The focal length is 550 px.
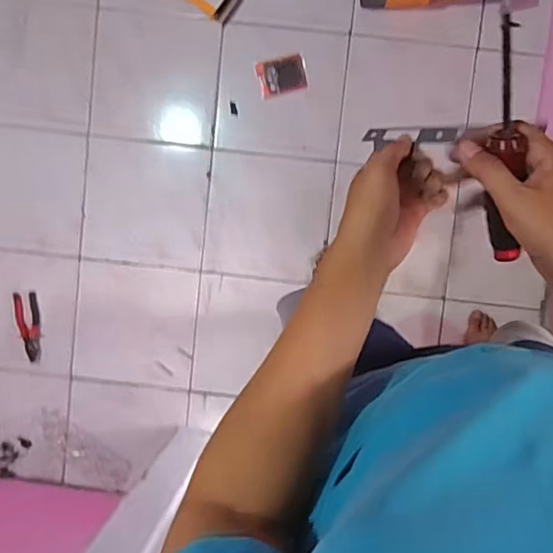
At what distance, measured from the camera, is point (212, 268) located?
139.0 cm

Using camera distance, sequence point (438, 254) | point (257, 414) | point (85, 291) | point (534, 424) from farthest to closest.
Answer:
1. point (85, 291)
2. point (438, 254)
3. point (257, 414)
4. point (534, 424)

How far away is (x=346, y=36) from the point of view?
1287mm

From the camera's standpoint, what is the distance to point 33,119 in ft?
4.58

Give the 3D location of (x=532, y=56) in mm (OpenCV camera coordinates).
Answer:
(622, -534, 1263)

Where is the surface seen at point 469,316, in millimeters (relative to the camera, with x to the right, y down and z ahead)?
(476, 96, 1311)

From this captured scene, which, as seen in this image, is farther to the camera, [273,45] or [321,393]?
[273,45]

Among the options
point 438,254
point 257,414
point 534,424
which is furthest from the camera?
point 438,254

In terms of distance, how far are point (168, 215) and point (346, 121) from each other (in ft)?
1.62

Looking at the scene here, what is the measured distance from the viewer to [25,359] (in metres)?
1.47

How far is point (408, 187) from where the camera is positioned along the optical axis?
1.671 feet

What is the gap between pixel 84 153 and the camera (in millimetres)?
1398

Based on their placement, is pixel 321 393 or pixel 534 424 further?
pixel 321 393

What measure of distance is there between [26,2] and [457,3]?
39.90 inches

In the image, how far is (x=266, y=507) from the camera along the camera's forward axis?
0.39m

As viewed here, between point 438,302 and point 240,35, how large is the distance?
0.80 m

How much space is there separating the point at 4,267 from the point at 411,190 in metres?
1.24

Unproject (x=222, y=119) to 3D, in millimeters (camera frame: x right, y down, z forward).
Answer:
(-124, -382, 1344)

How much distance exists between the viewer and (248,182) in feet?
4.45

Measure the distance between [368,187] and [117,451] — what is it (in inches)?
48.51

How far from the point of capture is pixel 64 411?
147.7cm

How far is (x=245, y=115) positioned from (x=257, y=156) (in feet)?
0.34
